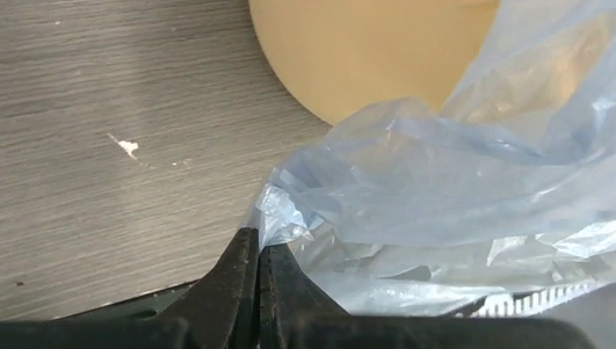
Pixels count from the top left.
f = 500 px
lens-to-surface at x=73, y=191 distance ... 29.9 centimetres.
the surface at x=272, y=89 distance from viewpoint ... 34.6 centimetres.
depth of the surface at x=114, y=306 ... 32.1 centimetres.
straight-line distance the surface at x=272, y=89 to the surface at x=73, y=191 ... 14.6 centimetres.
